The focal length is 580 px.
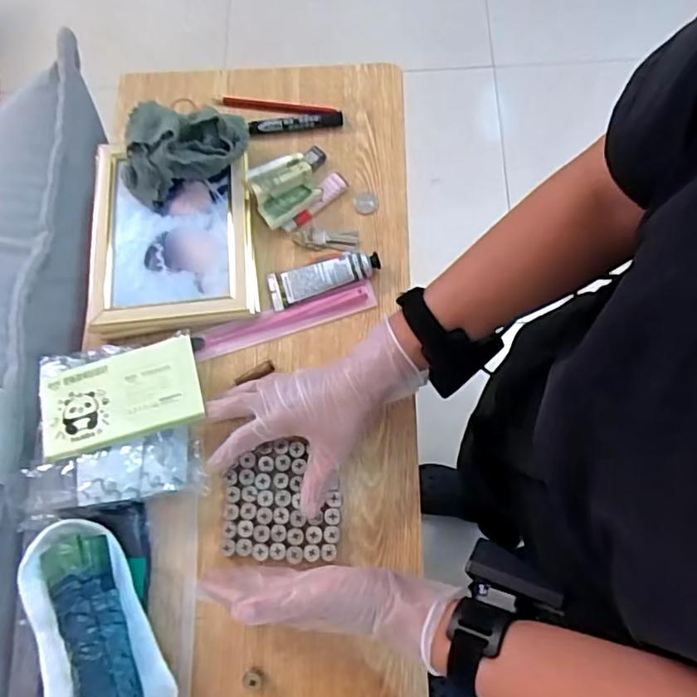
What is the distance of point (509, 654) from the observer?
0.354 meters

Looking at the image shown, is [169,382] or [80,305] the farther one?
[80,305]

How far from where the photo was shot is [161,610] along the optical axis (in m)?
0.493

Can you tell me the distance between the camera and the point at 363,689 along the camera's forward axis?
46.4 cm

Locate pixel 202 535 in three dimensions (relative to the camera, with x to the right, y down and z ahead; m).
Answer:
(-0.128, 0.165, 0.510)

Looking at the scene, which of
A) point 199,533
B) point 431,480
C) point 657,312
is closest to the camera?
point 657,312

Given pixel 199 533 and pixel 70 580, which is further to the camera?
pixel 199 533

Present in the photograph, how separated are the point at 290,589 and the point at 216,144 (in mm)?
403

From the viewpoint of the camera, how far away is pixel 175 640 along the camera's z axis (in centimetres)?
48.5

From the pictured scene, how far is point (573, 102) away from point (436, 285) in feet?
5.283

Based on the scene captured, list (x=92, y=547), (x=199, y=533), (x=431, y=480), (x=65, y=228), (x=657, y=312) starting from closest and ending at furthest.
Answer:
(x=657, y=312) → (x=92, y=547) → (x=199, y=533) → (x=65, y=228) → (x=431, y=480)

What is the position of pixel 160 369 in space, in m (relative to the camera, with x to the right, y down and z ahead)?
(-0.167, 0.019, 0.514)

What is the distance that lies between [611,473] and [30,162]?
63.8cm

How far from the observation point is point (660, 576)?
0.287 meters

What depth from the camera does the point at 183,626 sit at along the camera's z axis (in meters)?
0.489

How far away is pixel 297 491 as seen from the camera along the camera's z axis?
1.657ft

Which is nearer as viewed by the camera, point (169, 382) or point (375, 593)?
point (375, 593)

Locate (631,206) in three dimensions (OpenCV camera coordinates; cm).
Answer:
(17.6, -8.9, 36.1)

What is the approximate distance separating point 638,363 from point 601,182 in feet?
0.442

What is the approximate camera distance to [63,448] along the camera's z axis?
0.495m

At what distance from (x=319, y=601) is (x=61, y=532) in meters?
0.231

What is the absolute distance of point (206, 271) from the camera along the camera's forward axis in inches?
22.31

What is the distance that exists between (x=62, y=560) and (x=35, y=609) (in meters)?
0.052
